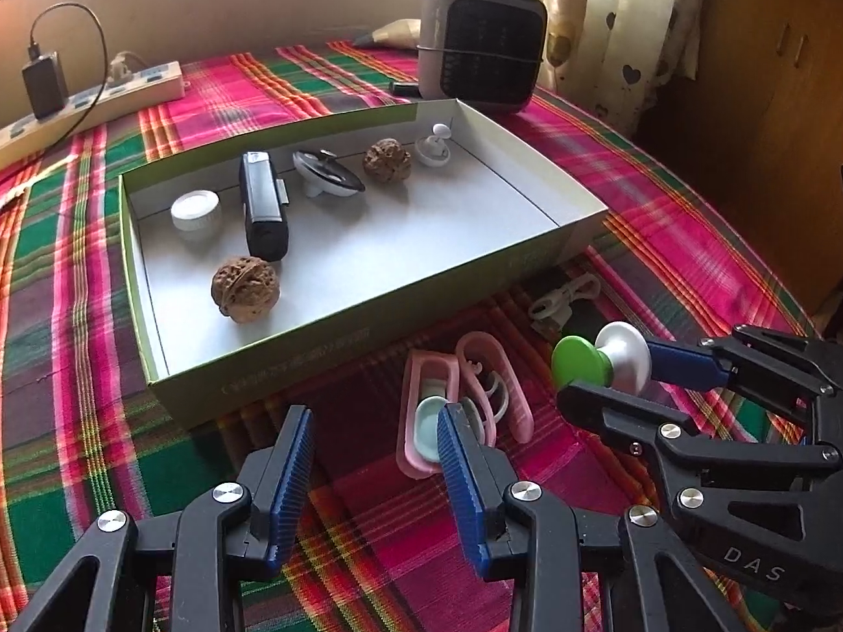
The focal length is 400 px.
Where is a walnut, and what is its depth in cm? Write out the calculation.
Pixel: (246, 286)
Endpoints: (215, 303), (276, 272)
Span in pixels = sqrt((276 - 215)**2 + (303 - 272)**2) = 68 px
Physical span ~ 2.8 cm
Depth = focal length * physical span / span in pixels = 400 * 2.8 / 68 = 16.5 cm
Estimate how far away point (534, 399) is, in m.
0.159
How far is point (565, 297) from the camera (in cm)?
18.6
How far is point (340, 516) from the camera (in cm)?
12.5
